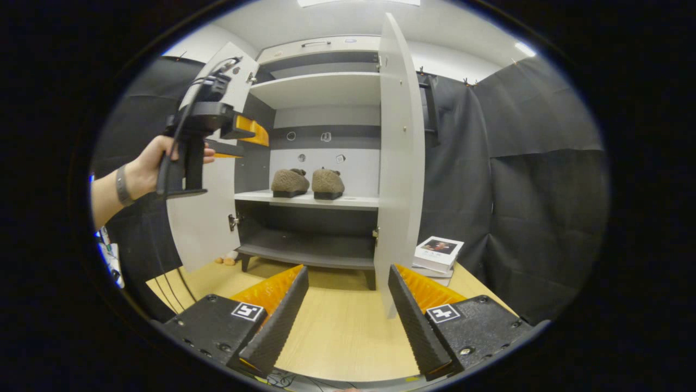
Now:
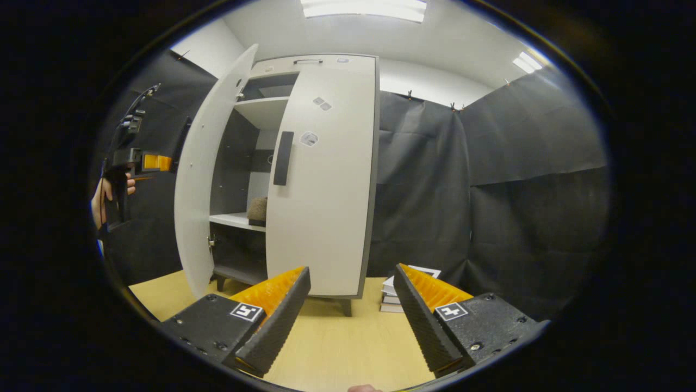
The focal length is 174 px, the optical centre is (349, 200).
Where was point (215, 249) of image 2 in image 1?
[240, 227]
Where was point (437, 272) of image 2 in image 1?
[460, 244]
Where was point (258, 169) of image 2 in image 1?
[277, 147]
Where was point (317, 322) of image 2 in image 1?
[343, 296]
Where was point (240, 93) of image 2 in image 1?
[253, 78]
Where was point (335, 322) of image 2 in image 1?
[360, 296]
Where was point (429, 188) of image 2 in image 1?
[449, 160]
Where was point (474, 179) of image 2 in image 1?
[494, 151]
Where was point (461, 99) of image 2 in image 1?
[473, 75]
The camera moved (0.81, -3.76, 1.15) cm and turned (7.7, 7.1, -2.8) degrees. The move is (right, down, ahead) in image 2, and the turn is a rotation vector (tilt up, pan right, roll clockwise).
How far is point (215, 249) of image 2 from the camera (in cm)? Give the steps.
In image 1: (240, 227)
Lens distortion: too large to triangulate
Depth by eye ≈ 42.6 cm
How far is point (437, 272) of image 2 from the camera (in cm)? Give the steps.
In image 1: (460, 244)
Lens distortion: too large to triangulate
Depth by eye ≈ 62.2 cm
